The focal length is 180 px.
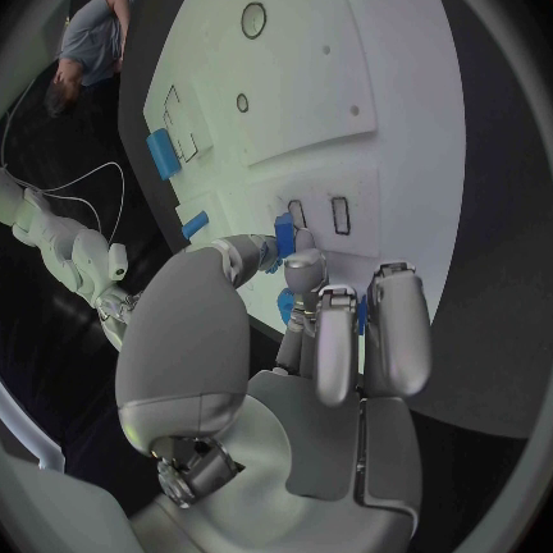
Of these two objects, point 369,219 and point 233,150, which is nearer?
point 369,219

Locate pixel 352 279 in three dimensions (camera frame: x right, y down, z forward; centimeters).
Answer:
(6.6, 0.2, 14.2)

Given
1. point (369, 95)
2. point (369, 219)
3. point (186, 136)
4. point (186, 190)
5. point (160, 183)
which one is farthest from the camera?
point (160, 183)

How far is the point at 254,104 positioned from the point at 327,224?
8.9 cm

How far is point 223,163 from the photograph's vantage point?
16.0cm

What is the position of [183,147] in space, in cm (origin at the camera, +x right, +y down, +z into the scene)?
(-10.2, -11.4, 15.5)

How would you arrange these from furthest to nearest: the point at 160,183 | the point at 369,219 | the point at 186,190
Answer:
the point at 160,183
the point at 186,190
the point at 369,219

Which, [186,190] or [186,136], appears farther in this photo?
[186,190]

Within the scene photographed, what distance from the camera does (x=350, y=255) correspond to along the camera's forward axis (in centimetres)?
13.1

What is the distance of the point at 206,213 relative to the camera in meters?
0.21

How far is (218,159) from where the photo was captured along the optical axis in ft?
0.53

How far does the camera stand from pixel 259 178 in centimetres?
14.5

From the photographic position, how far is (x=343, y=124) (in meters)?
0.08

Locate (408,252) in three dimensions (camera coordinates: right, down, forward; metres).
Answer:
(0.092, -0.013, 0.100)

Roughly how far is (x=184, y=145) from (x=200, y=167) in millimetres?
36

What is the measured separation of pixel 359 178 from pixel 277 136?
0.196ft

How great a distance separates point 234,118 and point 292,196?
7.1 centimetres

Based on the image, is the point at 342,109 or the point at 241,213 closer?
the point at 342,109

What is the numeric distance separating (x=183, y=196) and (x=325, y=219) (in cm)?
23.9

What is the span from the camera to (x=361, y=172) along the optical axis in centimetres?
8.8

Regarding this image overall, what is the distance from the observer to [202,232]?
24.3 centimetres

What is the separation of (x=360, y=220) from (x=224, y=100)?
130 mm

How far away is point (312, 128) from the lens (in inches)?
3.53
